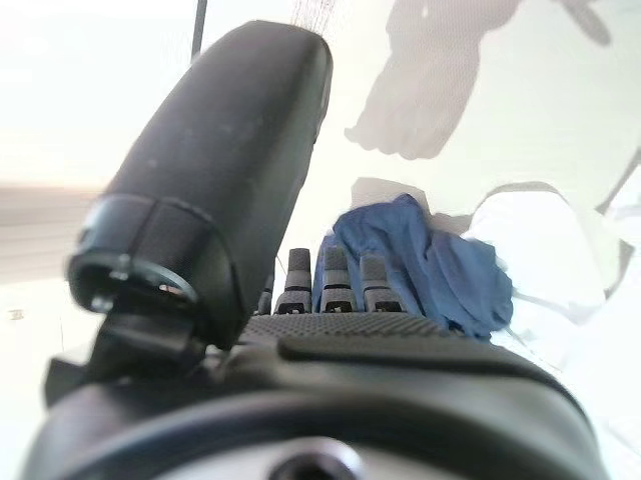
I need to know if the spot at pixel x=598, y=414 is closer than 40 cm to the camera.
Yes.

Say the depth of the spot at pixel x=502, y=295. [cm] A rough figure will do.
Roughly 30 cm.

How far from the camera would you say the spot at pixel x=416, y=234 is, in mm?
Roughly 350 mm.

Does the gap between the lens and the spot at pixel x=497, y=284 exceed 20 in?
No.

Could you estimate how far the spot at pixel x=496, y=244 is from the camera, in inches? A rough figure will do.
Roughly 13 in.

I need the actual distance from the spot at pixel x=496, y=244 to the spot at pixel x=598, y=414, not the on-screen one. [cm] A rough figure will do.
Roughly 16 cm.

